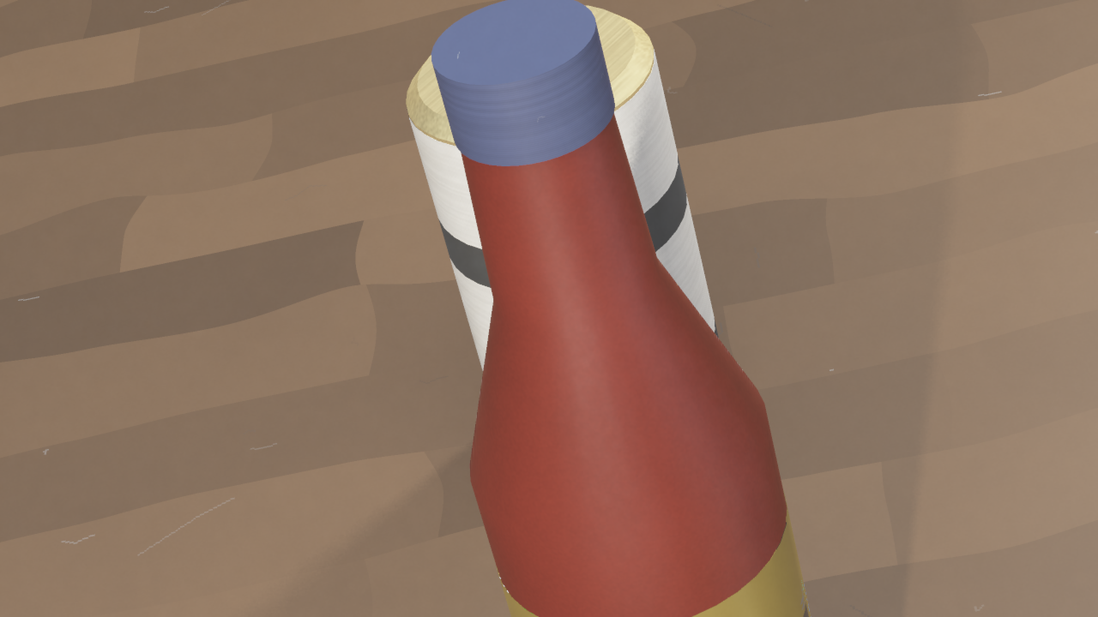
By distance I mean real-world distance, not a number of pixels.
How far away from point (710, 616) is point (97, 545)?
0.974ft

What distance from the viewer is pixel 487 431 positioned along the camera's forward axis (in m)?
0.507

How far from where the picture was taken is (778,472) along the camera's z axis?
0.522m

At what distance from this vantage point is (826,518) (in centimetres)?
70.0

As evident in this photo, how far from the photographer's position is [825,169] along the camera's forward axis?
2.744 feet

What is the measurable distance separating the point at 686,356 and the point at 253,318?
363mm

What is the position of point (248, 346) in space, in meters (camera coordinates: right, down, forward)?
(-0.094, 0.012, 0.826)

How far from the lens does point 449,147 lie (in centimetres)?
66.9

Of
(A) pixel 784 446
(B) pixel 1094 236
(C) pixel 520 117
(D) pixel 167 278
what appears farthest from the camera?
(D) pixel 167 278

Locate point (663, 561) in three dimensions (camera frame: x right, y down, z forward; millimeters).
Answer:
(22, 48, 500)

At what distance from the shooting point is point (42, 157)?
3.128 ft

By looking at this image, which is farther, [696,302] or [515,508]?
[696,302]

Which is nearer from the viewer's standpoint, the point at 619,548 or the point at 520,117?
the point at 520,117

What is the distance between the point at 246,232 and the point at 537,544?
0.397 m

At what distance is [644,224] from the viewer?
489 mm

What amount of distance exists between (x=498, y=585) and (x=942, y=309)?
158 millimetres

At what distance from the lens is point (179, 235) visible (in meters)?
0.889
